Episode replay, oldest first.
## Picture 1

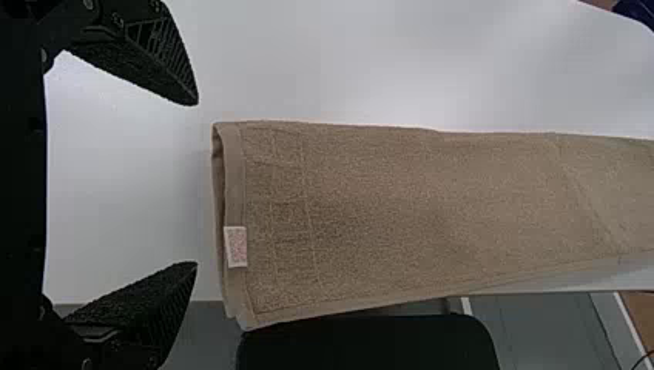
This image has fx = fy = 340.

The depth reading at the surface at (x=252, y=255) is twenty-five centimetres.
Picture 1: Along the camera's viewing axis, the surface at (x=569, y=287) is thirty-four centimetres out.
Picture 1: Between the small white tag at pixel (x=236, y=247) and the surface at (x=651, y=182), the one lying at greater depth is the surface at (x=651, y=182).
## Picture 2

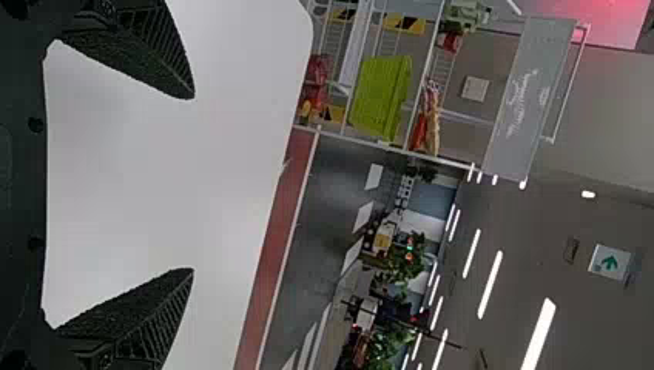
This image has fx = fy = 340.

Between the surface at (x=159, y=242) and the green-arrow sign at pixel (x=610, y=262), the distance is three hundred twenty-seven centimetres.
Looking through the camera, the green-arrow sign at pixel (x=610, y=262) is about two hundred fifty-four centimetres away.
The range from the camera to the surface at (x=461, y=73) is one hundred ninety-five centimetres.
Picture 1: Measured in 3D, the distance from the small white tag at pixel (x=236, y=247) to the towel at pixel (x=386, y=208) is fourteen centimetres.
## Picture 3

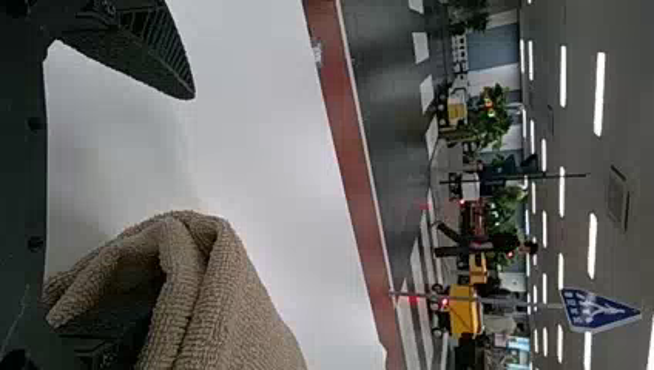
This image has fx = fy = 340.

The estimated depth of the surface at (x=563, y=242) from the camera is seven hundred one centimetres.
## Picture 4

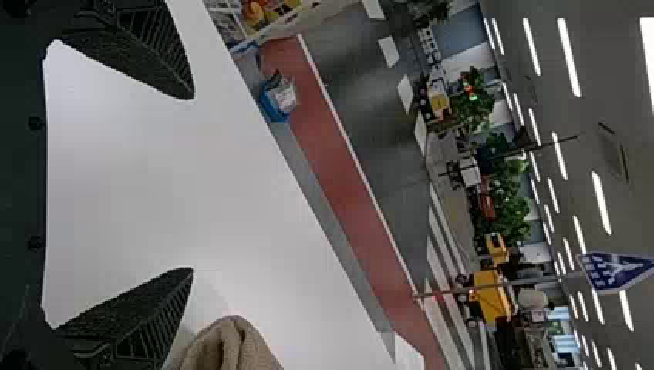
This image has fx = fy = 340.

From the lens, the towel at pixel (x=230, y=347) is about twenty-six centimetres away.
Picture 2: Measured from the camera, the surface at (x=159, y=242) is thirty-two centimetres away.
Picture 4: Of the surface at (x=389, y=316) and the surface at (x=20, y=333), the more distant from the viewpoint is the surface at (x=389, y=316).
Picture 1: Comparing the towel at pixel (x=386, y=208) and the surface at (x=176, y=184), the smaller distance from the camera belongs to the surface at (x=176, y=184).
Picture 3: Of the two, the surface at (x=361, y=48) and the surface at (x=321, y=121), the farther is the surface at (x=361, y=48).
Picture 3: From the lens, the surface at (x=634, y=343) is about four hundred thirty-eight centimetres away.
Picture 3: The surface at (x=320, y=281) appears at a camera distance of thirty-eight centimetres.
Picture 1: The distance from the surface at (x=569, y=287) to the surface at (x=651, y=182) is twenty-six centimetres.
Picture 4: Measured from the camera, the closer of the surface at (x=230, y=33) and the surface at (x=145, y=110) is the surface at (x=145, y=110).
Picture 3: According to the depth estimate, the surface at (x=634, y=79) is three hundred ninety-three centimetres from the camera.
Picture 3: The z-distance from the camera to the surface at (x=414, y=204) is four hundred eighty-three centimetres.
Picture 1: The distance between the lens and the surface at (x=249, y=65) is thirty-three centimetres.
